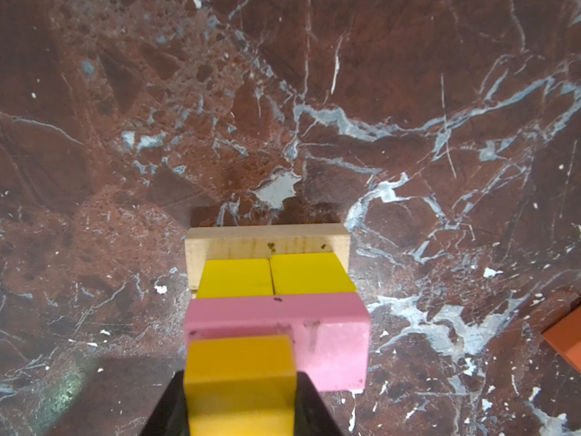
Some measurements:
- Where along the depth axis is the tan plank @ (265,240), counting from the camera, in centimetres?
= 13.8
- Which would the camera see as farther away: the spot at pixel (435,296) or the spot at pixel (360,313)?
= spot at pixel (435,296)
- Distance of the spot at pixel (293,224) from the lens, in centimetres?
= 15.0
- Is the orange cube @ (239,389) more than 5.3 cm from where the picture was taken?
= yes
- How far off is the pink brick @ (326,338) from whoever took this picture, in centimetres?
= 10.1
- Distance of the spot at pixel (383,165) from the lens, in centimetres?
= 15.0
